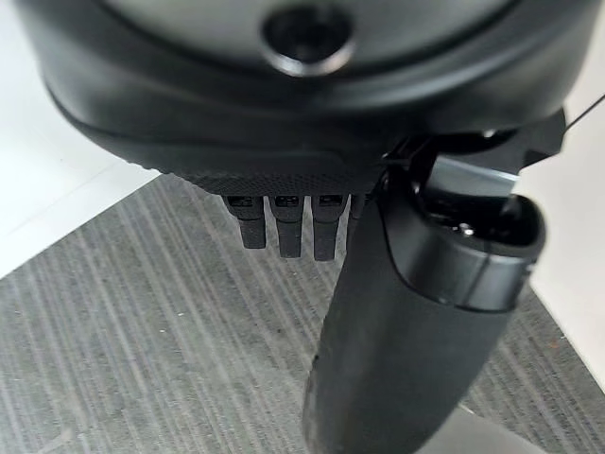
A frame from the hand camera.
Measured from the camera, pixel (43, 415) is 0.500 metres away.
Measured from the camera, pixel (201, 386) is 0.486 metres away.
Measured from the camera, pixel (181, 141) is 0.058 metres away.
